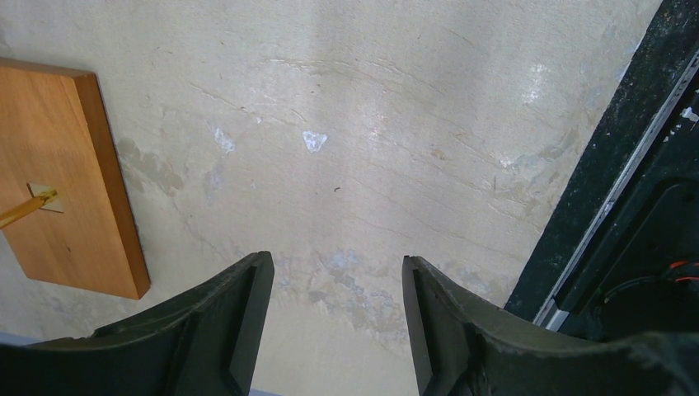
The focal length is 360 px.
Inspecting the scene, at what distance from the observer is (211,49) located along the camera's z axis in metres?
0.23

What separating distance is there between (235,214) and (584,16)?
0.899 feet

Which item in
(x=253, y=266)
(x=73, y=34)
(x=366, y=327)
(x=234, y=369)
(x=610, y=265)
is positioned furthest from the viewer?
(x=366, y=327)

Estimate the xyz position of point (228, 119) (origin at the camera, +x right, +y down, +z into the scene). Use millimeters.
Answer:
(-91, -59, 253)

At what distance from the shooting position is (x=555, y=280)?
29.1 centimetres

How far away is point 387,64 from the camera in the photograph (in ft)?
0.72

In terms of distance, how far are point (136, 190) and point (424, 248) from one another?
247 millimetres

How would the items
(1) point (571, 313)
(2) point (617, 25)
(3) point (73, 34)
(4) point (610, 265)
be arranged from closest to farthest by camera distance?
(2) point (617, 25)
(3) point (73, 34)
(4) point (610, 265)
(1) point (571, 313)

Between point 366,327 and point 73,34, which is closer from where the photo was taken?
point 73,34

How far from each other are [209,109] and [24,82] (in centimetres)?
12.3

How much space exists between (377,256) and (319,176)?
8.6cm

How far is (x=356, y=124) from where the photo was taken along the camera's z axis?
24.2cm

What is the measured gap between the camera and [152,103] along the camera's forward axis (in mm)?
256

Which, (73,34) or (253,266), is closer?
(253,266)

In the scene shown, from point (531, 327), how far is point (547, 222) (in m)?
0.21

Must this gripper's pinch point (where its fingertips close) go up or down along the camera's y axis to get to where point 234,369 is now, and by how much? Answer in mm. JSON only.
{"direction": "down", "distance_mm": 23}

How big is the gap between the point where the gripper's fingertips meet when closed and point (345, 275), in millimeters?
172

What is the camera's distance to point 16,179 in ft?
0.93

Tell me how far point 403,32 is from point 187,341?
0.652 feet

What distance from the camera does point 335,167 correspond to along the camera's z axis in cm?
26.1

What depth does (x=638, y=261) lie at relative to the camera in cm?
25.5

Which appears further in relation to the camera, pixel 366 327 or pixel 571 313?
pixel 366 327

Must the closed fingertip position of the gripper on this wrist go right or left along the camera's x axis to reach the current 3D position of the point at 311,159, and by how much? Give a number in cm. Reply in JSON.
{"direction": "left", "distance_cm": 2.4}

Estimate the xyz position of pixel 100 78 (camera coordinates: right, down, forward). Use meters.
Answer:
(-0.182, -0.088, 0.251)

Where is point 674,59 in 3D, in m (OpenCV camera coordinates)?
(0.180, -0.079, 0.197)

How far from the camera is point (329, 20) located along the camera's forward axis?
0.694 feet

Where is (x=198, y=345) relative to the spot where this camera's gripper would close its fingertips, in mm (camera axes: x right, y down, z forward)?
(-26, 7, -71)
